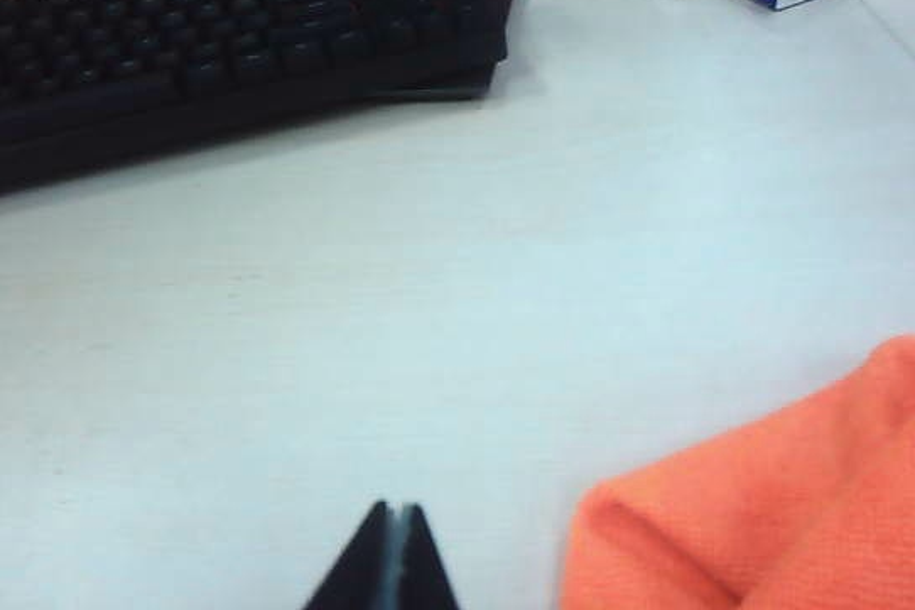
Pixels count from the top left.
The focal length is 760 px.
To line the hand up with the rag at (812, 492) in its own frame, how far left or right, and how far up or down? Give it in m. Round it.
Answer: To line the gripper up with the rag at (812, 492) in its own frame, it should move 0.10 meters right and 0.09 meters down.
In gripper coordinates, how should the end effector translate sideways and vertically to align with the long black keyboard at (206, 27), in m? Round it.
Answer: To center the long black keyboard at (206, 27) on the tool axis, the gripper moves 0.13 meters left and 0.04 meters down.
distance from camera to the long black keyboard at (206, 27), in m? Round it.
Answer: The long black keyboard at (206, 27) sits about 0.41 meters away.
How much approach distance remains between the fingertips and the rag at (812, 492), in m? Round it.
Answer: 0.08 meters more.
